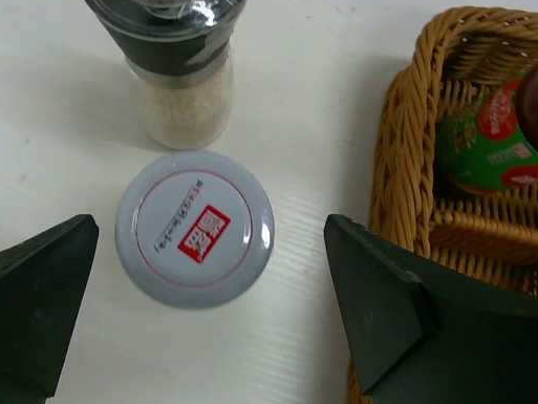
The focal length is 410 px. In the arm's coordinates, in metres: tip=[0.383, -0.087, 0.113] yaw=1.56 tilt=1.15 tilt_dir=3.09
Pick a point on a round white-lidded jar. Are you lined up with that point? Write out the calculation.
Round white-lidded jar: pixel (194, 230)
Going straight down, the gripper lands at: (208, 226)
Error right in the image ≈ -0.005 m
Error up in the image ≈ -0.001 m
Image right, in the arm's axes = (cos(yaw), sin(yaw)) = (cos(1.56), sin(1.56)) = (0.011, 1.000)
Image up, in the arm's axes = (-sin(yaw), cos(yaw)) = (-1.000, 0.011)
Move = error right × image right + error up × image up = -0.005 × (0.011, 1.000) + (-0.001) × (-1.000, 0.011) = (0.001, -0.005) m
Goal = tip + move = (0.383, -0.087) + (0.001, -0.005) = (0.384, -0.092) m
Distance to move = √(0.001² + (-0.005)²) = 0.005 m
Lined up (within 0.02 m)? 0.005 < 0.02, so yes
